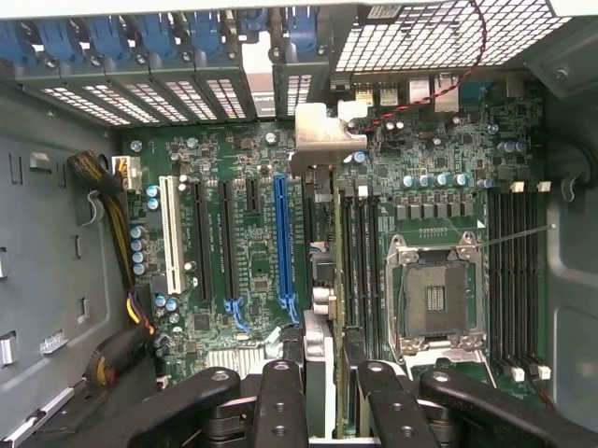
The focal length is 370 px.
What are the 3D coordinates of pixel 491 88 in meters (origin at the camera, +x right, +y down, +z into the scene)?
(0.143, -0.104, 0.269)

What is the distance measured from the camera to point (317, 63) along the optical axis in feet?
0.55

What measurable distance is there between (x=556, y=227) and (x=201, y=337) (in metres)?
0.28

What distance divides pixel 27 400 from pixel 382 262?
0.749 feet

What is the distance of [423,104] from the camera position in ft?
0.84

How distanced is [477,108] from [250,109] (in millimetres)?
174

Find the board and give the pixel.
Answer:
(224, 159)

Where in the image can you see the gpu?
(319, 355)

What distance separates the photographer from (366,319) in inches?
11.16

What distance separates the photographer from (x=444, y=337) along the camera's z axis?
28.7 centimetres

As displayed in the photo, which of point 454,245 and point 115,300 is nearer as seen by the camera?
point 115,300

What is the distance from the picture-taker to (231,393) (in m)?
0.10

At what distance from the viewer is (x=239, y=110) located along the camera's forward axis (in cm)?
24.1

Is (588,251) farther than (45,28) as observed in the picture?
Yes

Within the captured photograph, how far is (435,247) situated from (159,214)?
210 millimetres

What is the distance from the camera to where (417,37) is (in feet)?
0.63

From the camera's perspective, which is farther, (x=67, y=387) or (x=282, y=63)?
(x=67, y=387)

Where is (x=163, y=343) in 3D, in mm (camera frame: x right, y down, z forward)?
(-101, 87, 277)

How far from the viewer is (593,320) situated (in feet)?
0.82

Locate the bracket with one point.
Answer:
[320,138]
